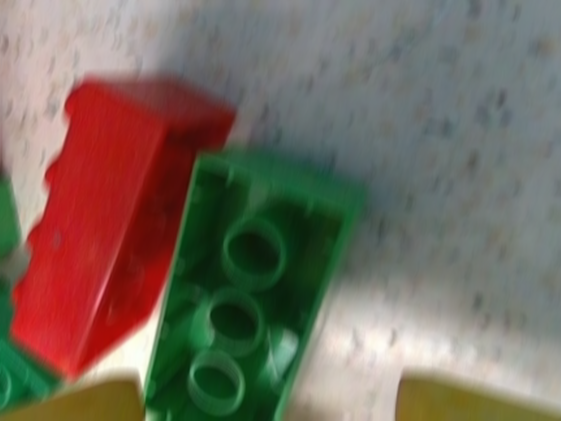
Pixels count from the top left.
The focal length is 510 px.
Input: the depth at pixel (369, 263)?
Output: 4.5 inches
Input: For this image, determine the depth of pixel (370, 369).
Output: 4.8 inches
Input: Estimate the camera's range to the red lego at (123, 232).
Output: 3.8 inches
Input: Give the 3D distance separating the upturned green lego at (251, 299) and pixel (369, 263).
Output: 1.2 inches
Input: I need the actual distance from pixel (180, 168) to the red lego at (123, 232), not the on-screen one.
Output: 0.7 inches
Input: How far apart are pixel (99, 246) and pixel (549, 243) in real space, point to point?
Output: 3.5 inches
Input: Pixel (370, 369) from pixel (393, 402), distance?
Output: 0.4 inches
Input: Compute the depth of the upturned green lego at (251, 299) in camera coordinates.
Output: 4.0 inches
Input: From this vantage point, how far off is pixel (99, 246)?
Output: 3.9 inches
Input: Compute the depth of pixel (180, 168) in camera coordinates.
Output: 3.9 inches
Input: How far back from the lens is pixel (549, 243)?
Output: 4.0 inches
